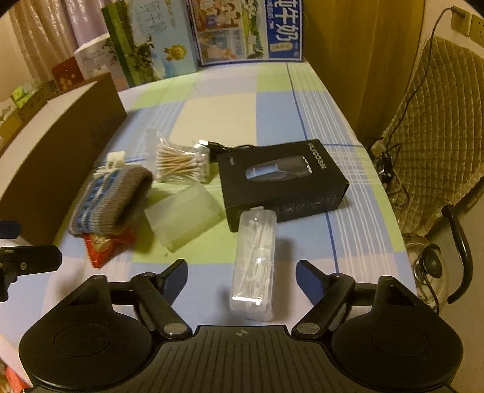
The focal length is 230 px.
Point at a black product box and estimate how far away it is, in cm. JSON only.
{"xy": [295, 179], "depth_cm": 22.1}
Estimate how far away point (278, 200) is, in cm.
21.5
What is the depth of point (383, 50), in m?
0.51
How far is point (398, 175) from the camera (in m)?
0.67
